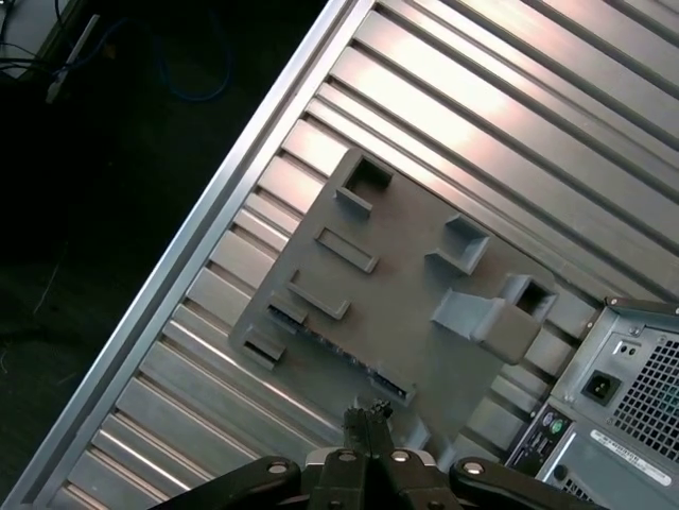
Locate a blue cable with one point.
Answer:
(164, 64)

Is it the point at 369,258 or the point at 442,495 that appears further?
the point at 369,258

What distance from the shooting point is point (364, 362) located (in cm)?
36.7

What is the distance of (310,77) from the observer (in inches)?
14.98

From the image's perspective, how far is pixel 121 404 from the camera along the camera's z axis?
1.243ft

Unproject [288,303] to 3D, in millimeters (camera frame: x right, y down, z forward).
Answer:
(-43, 37, 362)

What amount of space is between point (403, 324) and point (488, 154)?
169 mm

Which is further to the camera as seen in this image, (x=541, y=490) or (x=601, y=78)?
(x=601, y=78)

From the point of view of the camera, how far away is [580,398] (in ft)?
1.127

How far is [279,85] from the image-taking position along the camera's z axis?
0.381m

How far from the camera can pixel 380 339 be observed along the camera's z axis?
367mm

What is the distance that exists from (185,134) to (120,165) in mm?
207

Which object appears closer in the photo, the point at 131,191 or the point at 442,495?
the point at 442,495

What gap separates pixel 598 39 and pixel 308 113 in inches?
10.55

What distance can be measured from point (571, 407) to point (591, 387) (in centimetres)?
2.4

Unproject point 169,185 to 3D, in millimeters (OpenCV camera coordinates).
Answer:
(-477, -213, 1187)

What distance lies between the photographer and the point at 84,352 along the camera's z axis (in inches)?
46.55

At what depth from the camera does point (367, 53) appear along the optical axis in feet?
1.262
